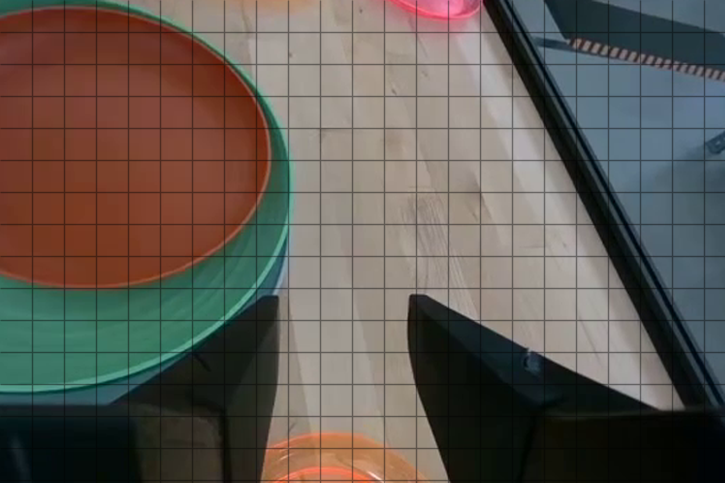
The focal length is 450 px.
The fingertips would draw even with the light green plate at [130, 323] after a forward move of 9.6 centimetres.
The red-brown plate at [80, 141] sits 20.7 centimetres from the gripper's fingertips.
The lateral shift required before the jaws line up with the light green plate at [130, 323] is 9.3 centimetres left.
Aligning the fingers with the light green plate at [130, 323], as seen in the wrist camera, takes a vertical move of 6.3 centimetres down.
